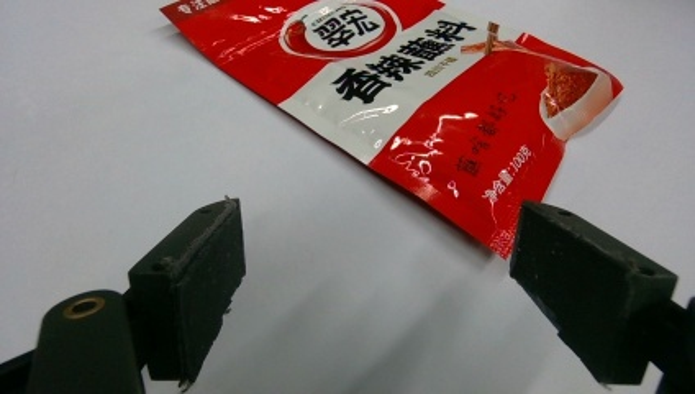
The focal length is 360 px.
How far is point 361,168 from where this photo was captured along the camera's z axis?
16.1cm

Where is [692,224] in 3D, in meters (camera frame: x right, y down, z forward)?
(0.155, 0.012, 0.159)

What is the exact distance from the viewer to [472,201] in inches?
5.50

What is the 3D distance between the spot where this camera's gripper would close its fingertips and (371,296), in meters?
0.032

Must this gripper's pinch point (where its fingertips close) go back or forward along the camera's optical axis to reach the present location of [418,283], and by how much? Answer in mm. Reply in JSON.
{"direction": "forward", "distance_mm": 19}

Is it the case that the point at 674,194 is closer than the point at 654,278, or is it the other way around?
the point at 654,278

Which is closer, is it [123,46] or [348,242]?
[348,242]

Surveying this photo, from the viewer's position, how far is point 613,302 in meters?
0.066

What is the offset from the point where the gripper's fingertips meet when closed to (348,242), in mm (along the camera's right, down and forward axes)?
(-9, 10, 27)

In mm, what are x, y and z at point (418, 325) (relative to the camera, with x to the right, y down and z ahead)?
(25, 45, 124)

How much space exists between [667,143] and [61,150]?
299 millimetres

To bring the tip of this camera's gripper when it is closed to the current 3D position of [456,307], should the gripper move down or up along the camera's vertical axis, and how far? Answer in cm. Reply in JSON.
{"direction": "down", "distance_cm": 3.3}

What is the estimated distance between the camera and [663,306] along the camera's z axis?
0.063 meters

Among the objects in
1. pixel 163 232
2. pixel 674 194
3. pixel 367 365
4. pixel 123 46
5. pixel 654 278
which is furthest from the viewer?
pixel 123 46

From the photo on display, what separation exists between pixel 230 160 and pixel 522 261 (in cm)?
12.3

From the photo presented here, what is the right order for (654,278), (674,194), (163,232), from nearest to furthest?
(654,278), (163,232), (674,194)

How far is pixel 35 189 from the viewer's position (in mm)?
144

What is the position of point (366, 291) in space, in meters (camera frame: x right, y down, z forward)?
(0.007, 0.034, 0.130)

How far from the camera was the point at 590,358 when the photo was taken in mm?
72

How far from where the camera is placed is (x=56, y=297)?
121 mm

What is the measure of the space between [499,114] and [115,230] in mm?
169

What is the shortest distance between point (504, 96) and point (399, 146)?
2.37 inches

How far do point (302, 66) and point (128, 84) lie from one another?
9.0 centimetres

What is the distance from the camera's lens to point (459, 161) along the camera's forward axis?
0.148m

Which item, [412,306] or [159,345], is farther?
[412,306]

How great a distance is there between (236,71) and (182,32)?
45 millimetres

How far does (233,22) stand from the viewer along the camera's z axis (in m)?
0.212
